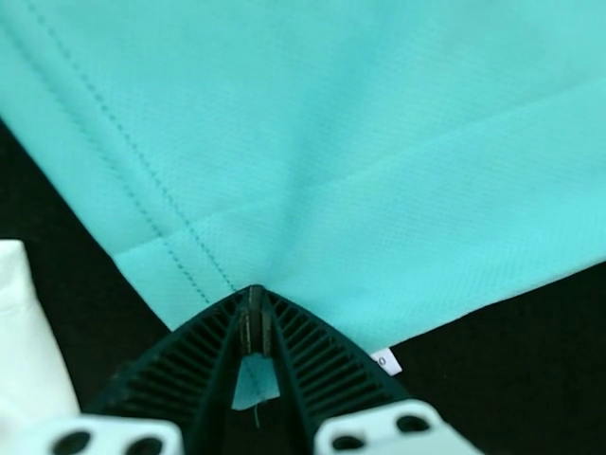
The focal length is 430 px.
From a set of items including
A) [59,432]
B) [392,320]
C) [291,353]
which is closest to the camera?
[59,432]

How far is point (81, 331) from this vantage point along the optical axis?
143 mm

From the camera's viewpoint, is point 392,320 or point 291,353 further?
point 392,320

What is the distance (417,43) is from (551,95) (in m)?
0.042

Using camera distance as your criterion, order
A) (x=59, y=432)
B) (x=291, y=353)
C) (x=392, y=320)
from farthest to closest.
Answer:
1. (x=392, y=320)
2. (x=291, y=353)
3. (x=59, y=432)

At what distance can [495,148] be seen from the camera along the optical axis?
4.88 inches

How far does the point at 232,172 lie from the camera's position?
0.123 meters

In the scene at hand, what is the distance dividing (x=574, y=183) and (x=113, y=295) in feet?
0.473

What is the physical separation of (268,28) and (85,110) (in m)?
0.054

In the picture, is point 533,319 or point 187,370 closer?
point 187,370

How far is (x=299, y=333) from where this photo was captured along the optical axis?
0.103 metres

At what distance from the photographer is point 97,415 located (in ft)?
0.246

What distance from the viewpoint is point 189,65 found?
11.6cm

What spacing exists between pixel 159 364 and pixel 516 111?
0.373 ft

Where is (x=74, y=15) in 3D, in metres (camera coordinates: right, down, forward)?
(-0.056, -0.053, 0.111)

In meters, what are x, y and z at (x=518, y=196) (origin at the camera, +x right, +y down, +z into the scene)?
(0.066, -0.007, 0.128)

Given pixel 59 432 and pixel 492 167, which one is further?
pixel 492 167

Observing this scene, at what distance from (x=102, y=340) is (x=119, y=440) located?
8.4cm

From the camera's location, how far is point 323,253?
0.129m

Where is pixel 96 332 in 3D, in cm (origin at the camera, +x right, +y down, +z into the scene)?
(-6.5, 3.7, 14.3)

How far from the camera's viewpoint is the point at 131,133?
0.119m

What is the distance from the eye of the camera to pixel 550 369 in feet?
0.491

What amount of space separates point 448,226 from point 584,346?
0.068m
